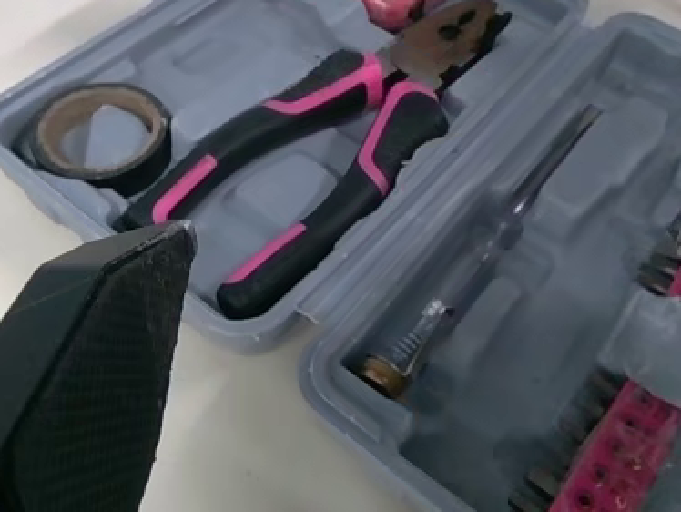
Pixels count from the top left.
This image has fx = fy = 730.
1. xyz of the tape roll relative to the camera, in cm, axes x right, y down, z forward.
[-9.8, -2.7, 23.8]
